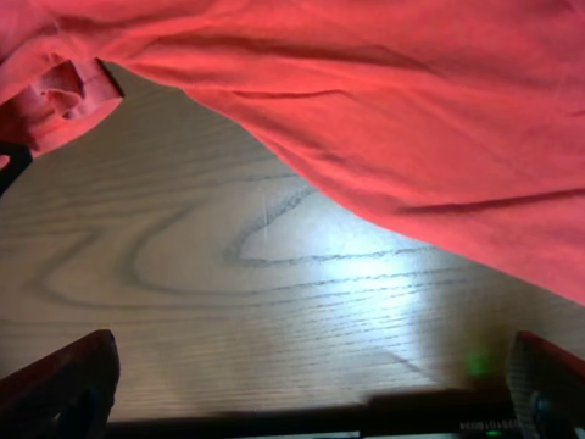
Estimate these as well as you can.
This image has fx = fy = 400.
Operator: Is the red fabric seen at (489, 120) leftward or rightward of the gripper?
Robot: right
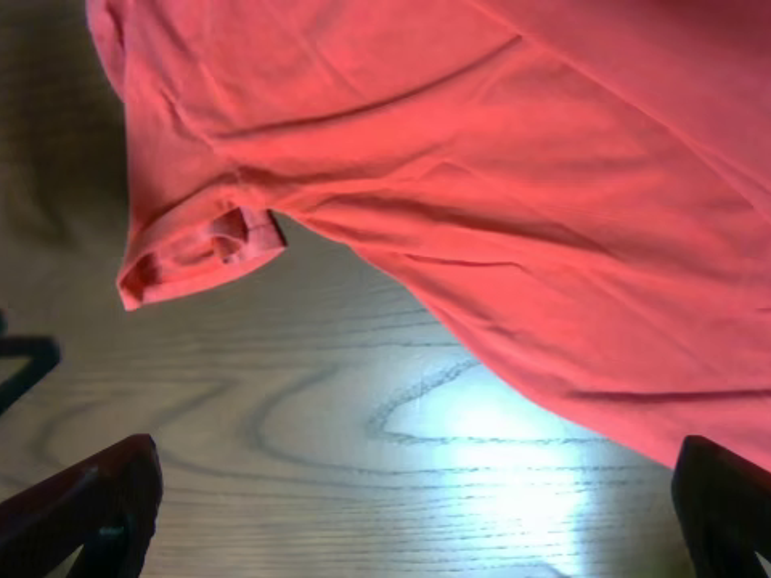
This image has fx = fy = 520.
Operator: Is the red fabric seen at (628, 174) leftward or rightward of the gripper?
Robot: right
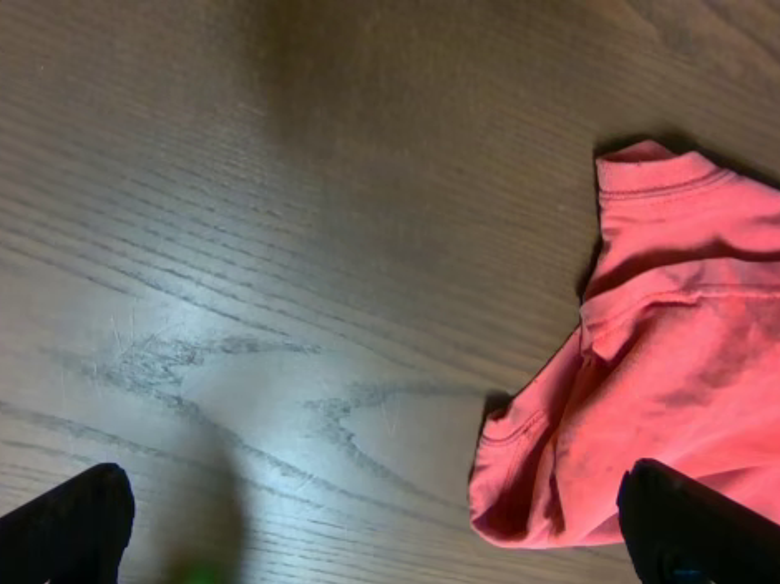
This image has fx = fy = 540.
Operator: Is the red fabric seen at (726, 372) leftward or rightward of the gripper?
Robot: right
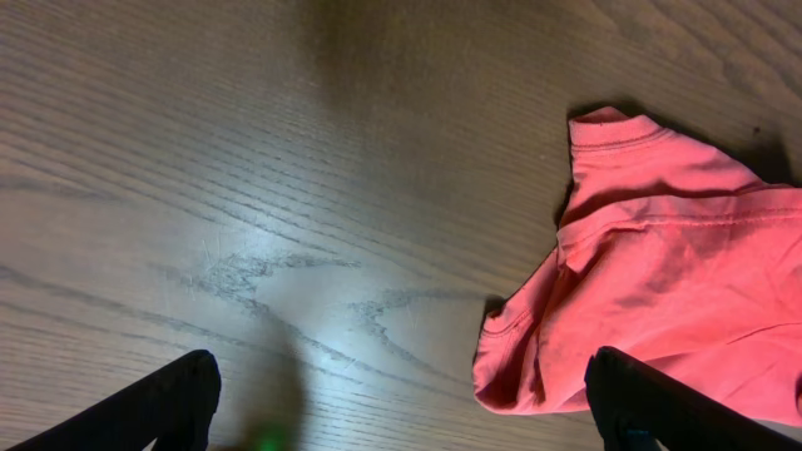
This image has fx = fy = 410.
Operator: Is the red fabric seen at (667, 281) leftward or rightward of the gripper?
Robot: right
